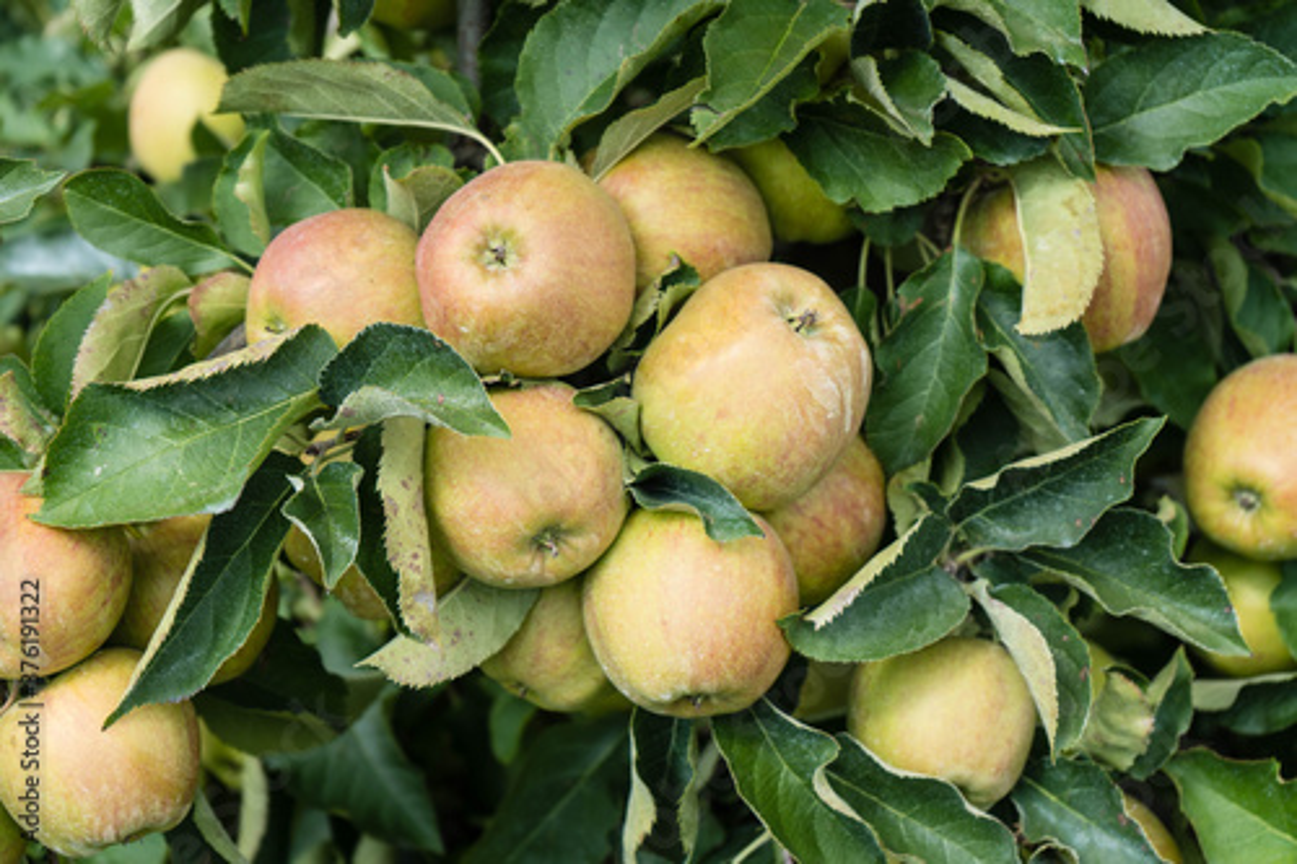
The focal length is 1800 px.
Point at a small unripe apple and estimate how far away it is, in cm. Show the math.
Location: (688, 613)
Edge pixels: (587, 577), (789, 649)
Span in the image = sqrt((789 - 587)^2 + (649 - 577)^2) = 214 px
Real span ≈ 6.7 cm
Distance from the camera = focal length * real span / span in the image = 1800 * 6.7 / 214 = 56.4 cm
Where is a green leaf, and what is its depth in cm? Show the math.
Location: (180, 434)
Edge pixels: (37, 517), (335, 348)
Span in the image = sqrt((335 - 37)^2 + (517 - 348)^2) = 343 px
Real span ≈ 10.2 cm
Distance from the camera = focal length * real span / span in the image = 1800 * 10.2 / 343 = 53.5 cm
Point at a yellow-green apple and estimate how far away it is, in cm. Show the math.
Location: (756, 382)
Edge pixels: (693, 468), (826, 284)
Span in the image = sqrt((826 - 693)^2 + (468 - 284)^2) = 227 px
Real span ≈ 7.1 cm
Distance from the camera = focal length * real span / span in the image = 1800 * 7.1 / 227 = 56.3 cm
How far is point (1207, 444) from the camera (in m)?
0.689
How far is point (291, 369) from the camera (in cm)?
54.2
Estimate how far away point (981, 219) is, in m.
0.637
